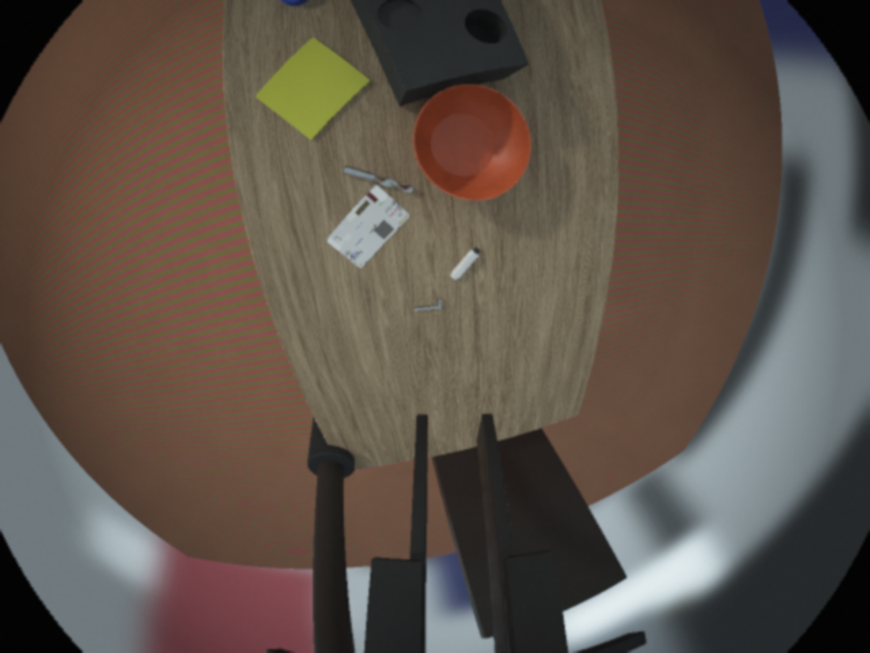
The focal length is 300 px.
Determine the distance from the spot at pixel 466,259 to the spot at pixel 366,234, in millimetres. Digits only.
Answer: 124
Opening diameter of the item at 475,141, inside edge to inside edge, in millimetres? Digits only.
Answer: 122
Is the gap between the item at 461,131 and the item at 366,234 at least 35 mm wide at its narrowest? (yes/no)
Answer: Yes
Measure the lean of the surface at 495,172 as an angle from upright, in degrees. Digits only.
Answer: 41
